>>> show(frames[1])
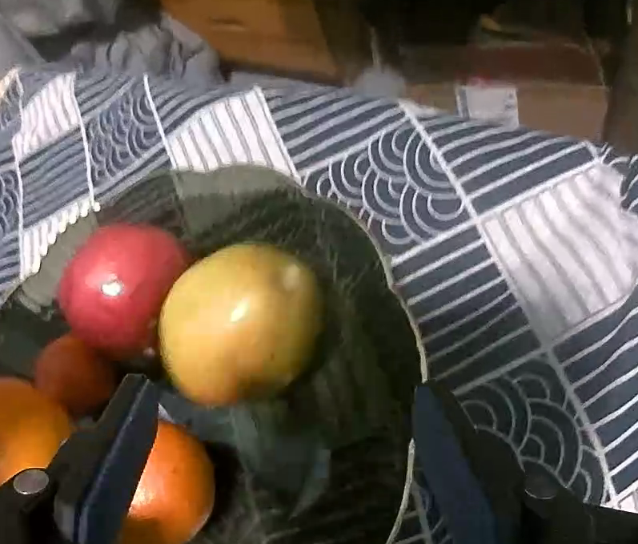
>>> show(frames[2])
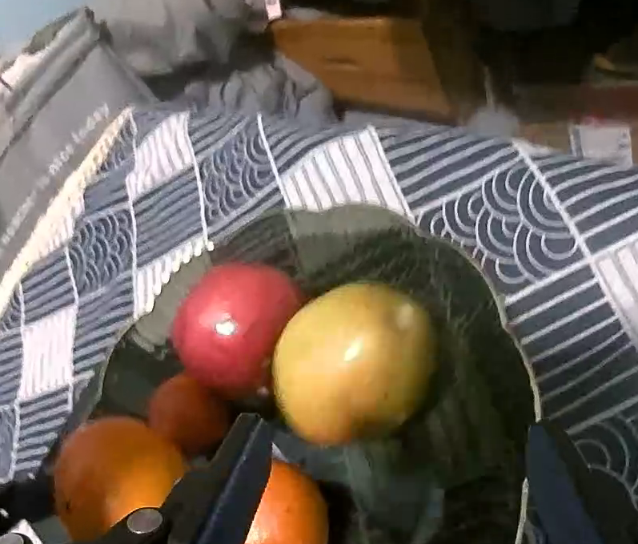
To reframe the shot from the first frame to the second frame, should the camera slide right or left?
Left.
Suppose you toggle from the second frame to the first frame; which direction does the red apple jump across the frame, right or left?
Left.
